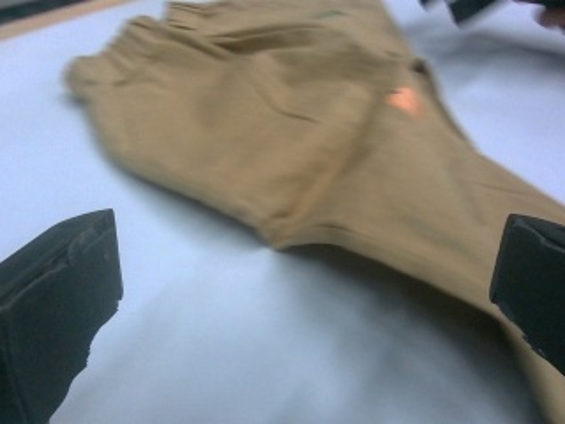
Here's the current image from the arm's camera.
For the point at [145, 336] and the point at [523, 299], how much farther from the camera is the first? [centimetres] Return JSON.
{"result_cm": 8.6}
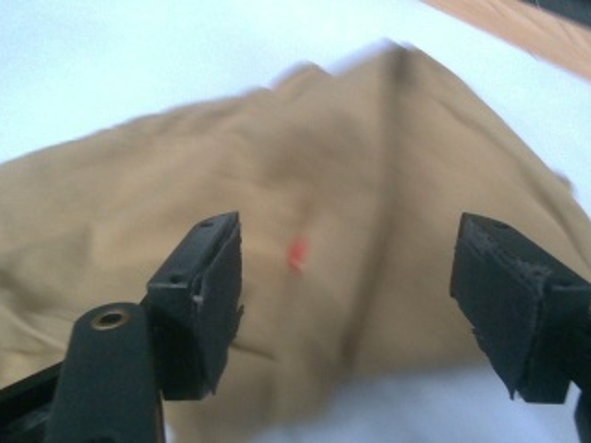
For the point at [588, 187] and the point at [233, 277], how much farther from the camera is the first? [centimetres] Return JSON.
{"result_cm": 11.1}
